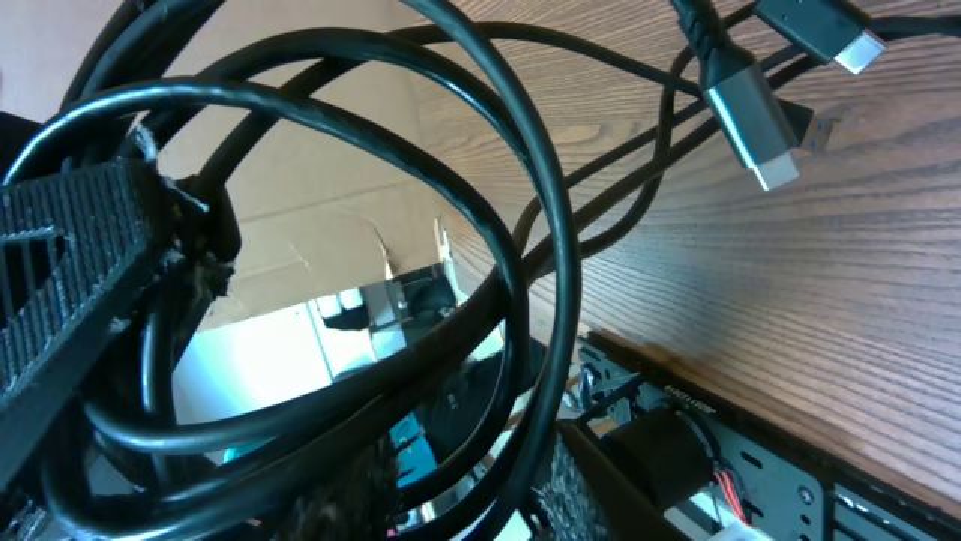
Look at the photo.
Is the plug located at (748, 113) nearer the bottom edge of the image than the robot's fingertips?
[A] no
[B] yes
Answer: [A]
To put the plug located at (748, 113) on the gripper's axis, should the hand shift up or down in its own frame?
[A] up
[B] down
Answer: [A]
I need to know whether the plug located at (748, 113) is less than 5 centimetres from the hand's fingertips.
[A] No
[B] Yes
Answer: [A]
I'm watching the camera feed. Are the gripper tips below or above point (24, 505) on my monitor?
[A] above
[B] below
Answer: [A]
